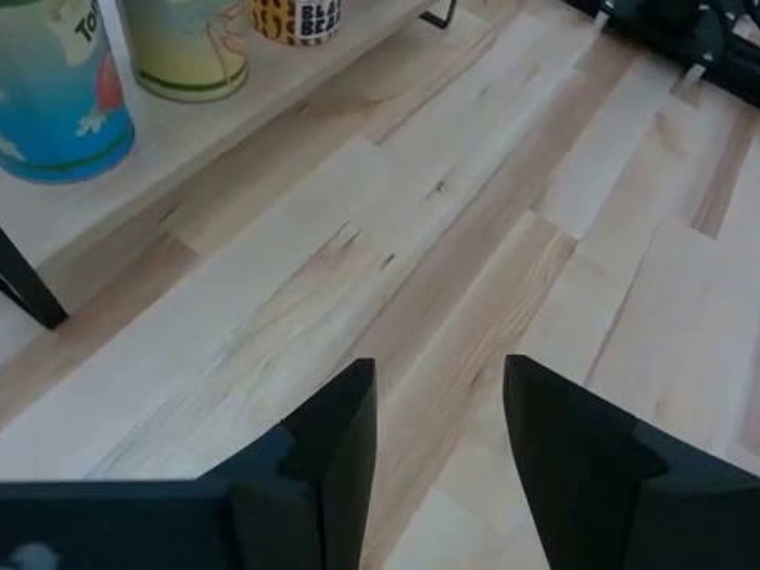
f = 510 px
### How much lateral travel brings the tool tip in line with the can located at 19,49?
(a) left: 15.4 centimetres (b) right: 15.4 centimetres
(a) left: 15.4 centimetres

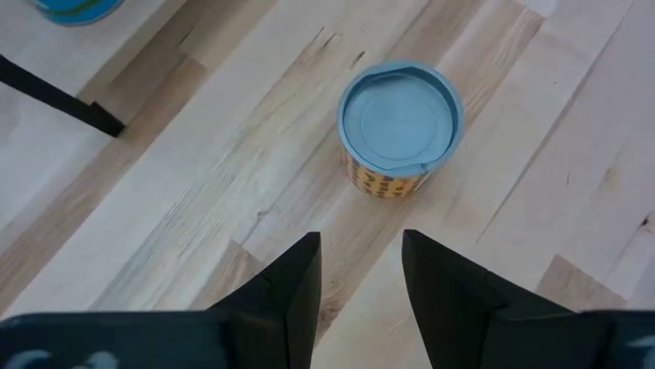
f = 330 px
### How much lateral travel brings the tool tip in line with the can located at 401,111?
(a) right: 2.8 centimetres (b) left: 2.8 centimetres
(a) right: 2.8 centimetres

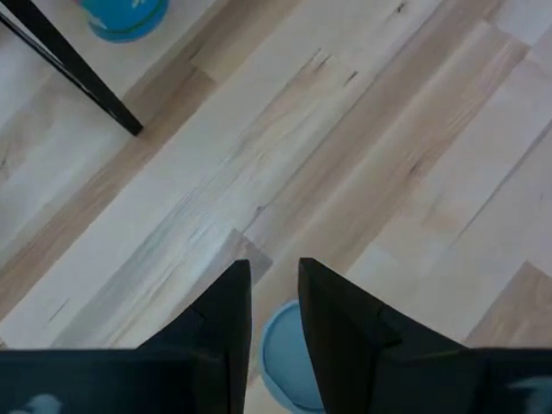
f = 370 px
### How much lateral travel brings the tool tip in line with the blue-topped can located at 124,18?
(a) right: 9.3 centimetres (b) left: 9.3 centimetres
(b) left: 9.3 centimetres

